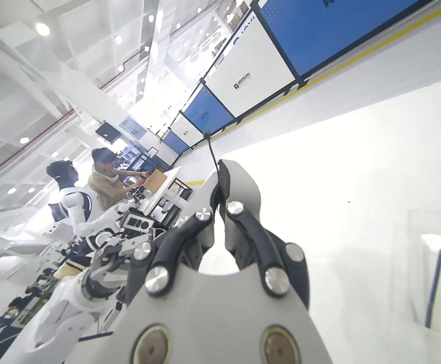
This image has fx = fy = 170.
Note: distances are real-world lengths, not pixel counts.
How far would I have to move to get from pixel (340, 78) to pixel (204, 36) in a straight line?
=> 5.21 m
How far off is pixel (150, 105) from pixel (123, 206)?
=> 5.27 m
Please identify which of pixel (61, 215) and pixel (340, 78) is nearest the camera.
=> pixel (61, 215)
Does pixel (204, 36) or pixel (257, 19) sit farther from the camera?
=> pixel (204, 36)
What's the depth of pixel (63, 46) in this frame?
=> 3.92 m
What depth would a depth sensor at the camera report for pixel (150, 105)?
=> 5.45 m
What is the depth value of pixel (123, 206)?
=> 1.27 m
